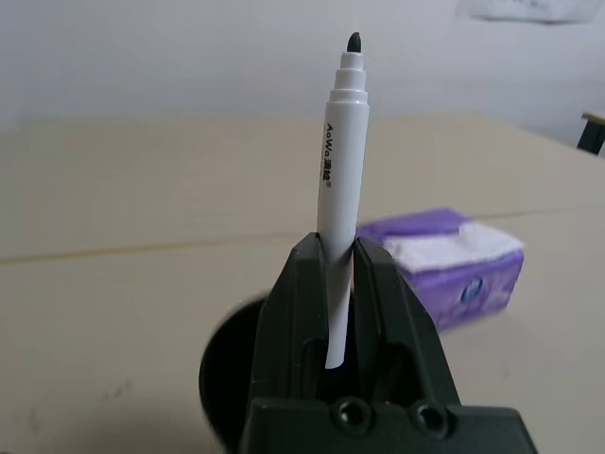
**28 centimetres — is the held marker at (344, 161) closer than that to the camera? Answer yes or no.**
Yes.

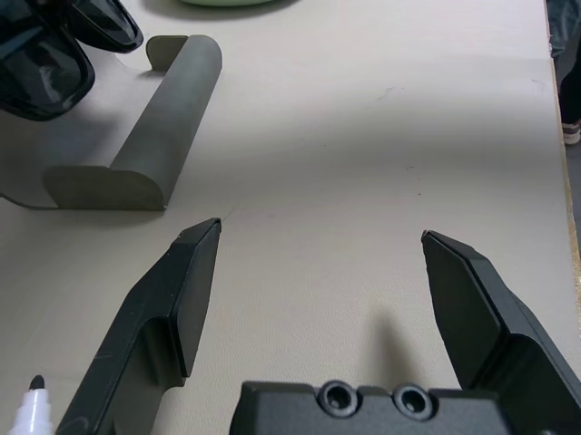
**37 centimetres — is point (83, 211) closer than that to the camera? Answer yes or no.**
Yes.

